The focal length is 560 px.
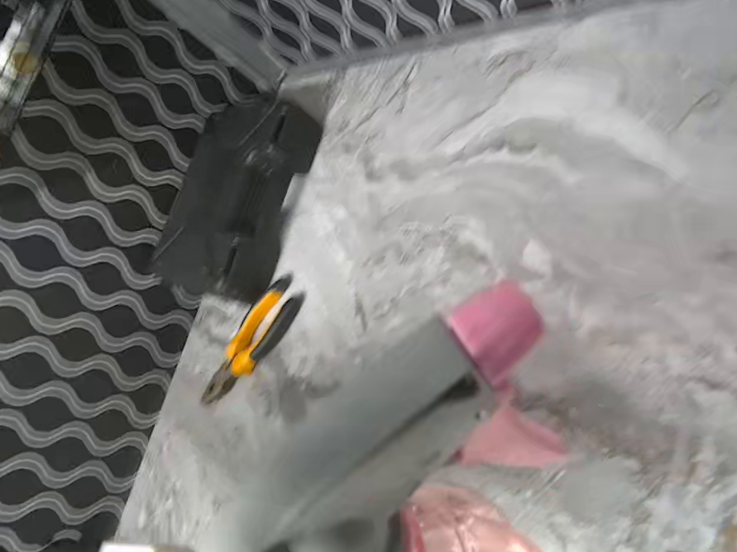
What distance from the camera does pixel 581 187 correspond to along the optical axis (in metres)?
0.441

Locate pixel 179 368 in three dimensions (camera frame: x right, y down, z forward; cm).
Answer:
(-24.3, 11.2, 74.2)

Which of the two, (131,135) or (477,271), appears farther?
(131,135)

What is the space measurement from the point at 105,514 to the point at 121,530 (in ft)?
0.225

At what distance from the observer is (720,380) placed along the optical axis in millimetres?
332

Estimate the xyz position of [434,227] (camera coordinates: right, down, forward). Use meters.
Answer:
(0.065, -0.044, 0.532)

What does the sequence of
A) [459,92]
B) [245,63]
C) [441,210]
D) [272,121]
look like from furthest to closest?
1. [245,63]
2. [272,121]
3. [459,92]
4. [441,210]

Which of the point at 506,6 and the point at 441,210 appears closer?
the point at 441,210

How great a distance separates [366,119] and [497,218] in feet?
0.801

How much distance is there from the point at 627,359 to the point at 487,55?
33.2 centimetres

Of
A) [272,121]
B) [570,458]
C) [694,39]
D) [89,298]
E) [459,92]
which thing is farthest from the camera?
[89,298]

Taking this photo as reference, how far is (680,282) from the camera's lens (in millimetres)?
367

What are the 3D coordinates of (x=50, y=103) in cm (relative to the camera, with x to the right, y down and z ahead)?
(-37.5, -19.2, 68.6)

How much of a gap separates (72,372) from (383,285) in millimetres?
431

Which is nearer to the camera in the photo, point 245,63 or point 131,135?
point 131,135

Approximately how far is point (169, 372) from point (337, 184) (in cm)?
36.4

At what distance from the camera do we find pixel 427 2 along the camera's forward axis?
62.3cm

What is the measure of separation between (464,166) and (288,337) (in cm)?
25.7

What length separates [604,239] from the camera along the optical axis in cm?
41.4

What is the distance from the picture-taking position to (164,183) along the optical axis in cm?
78.4

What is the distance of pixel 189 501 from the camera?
2.081 feet

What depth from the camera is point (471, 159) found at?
1.740 ft

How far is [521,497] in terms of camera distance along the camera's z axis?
391 millimetres
